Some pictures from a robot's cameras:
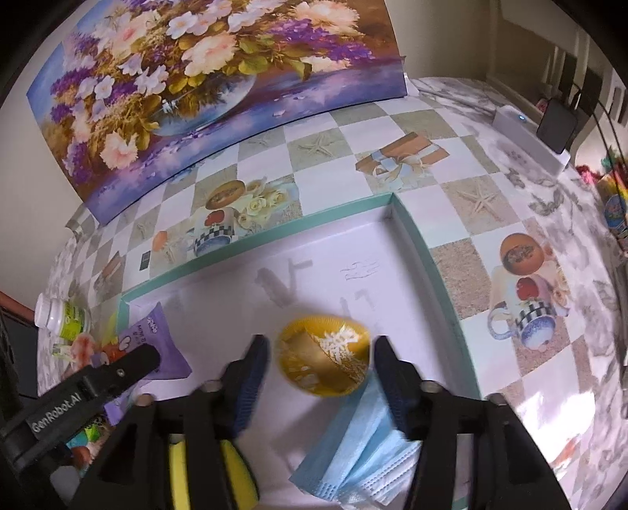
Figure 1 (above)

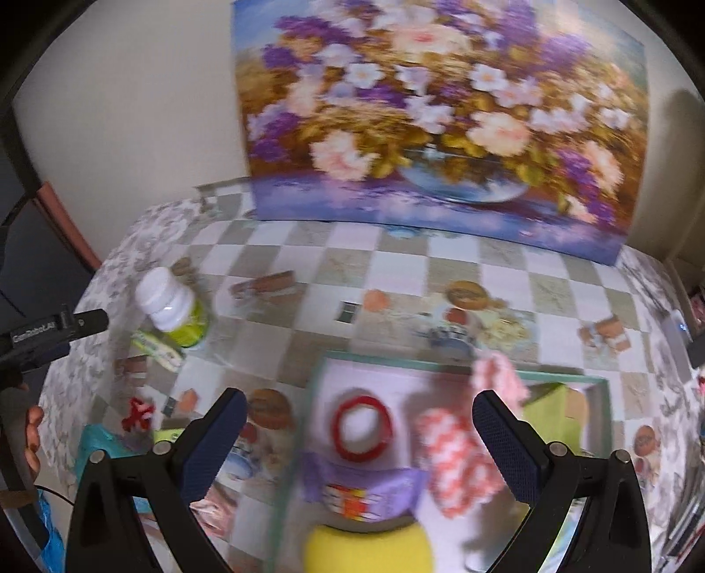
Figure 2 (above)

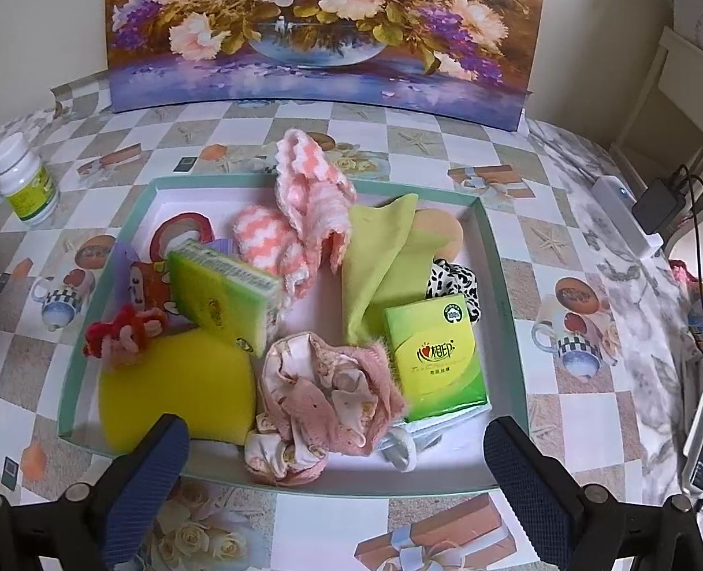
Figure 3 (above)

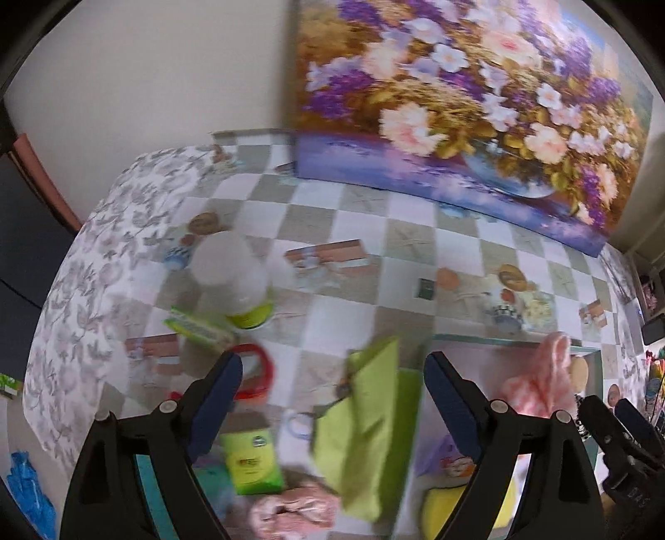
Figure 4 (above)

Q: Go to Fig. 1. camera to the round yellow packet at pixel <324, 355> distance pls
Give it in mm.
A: 113
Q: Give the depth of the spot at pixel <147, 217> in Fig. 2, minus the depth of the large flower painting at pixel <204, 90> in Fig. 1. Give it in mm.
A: 301
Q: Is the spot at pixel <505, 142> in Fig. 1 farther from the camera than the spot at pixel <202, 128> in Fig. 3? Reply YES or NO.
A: NO
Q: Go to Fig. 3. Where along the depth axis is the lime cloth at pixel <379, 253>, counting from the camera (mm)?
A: 224
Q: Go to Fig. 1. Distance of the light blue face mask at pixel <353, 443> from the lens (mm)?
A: 105
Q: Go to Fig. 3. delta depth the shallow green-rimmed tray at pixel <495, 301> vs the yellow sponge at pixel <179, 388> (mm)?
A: 73
